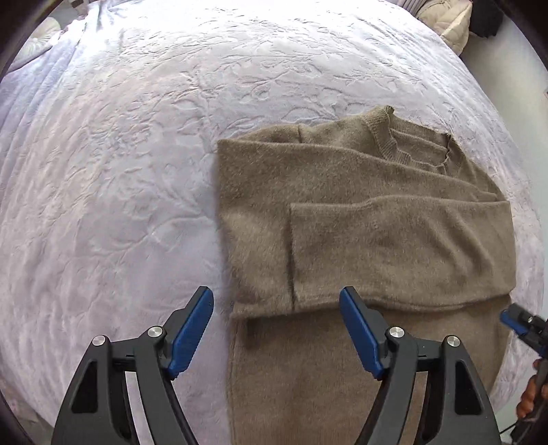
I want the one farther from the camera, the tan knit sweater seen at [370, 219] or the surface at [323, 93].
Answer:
the surface at [323, 93]
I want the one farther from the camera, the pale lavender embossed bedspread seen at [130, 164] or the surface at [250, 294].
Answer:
the pale lavender embossed bedspread seen at [130, 164]
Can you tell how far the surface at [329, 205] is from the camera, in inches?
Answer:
7 in
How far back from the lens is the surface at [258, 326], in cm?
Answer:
16 cm
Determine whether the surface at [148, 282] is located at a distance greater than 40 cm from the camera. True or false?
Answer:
false
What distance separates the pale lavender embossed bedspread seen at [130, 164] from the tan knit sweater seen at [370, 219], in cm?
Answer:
24 cm
